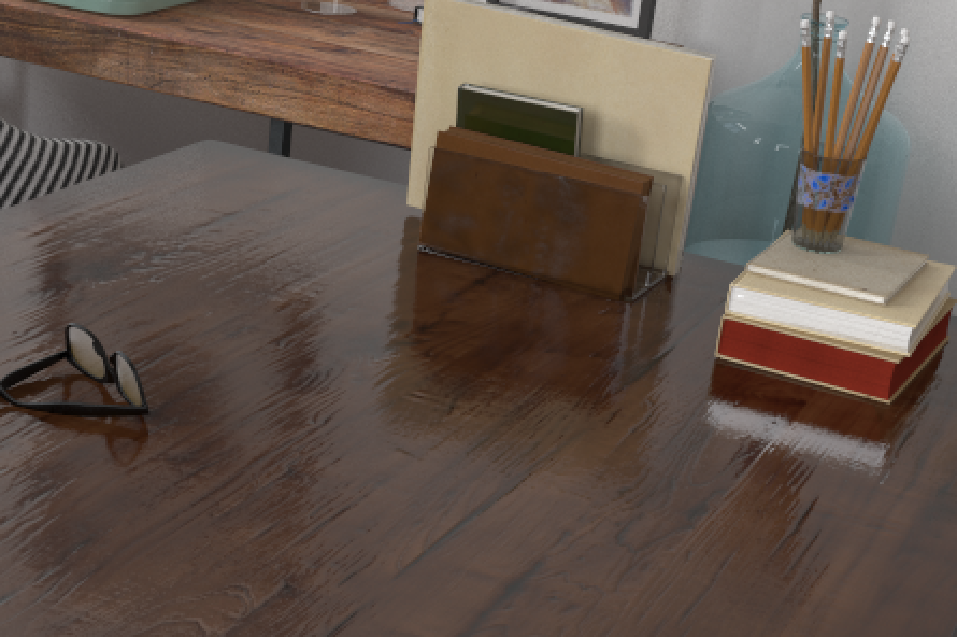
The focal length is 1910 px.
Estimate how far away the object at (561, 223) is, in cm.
189.4
